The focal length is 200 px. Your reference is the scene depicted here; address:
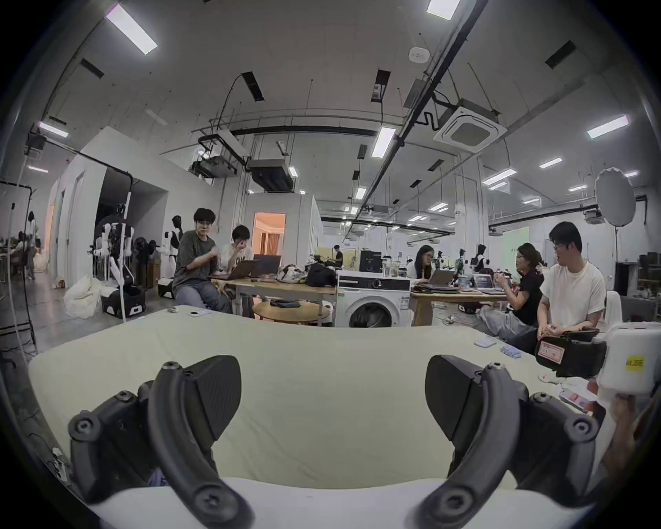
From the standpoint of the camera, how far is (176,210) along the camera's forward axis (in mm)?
3812

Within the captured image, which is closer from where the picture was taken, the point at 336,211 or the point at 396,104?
the point at 396,104

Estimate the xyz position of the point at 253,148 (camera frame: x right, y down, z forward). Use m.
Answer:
(-2.520, -3.819, 5.363)

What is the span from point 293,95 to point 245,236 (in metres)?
4.516

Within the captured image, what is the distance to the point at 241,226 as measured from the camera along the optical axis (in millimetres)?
2146

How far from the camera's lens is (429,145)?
17.701 feet

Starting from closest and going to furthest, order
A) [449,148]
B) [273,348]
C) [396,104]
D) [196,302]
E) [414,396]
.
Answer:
[414,396] → [273,348] → [196,302] → [396,104] → [449,148]

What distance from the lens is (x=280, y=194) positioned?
6203mm

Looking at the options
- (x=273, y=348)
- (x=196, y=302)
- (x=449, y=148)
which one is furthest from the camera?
(x=449, y=148)

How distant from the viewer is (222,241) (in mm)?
5525

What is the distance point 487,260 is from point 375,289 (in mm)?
3518

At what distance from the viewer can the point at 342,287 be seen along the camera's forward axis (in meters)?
1.468

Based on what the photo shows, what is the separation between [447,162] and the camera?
6066 millimetres

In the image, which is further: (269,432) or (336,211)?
(336,211)

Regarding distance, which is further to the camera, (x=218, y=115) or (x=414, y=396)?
(x=218, y=115)

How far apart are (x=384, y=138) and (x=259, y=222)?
189.07 inches

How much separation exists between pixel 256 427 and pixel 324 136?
7323mm

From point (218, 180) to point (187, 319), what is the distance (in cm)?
619.1

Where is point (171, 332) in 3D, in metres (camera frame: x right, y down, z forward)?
(-0.705, 0.297, 0.646)

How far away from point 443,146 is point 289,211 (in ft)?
19.160

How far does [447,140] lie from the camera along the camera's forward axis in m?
2.647

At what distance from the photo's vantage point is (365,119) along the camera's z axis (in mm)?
3488

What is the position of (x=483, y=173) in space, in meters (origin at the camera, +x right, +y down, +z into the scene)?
(5.581, -3.344, 5.200)
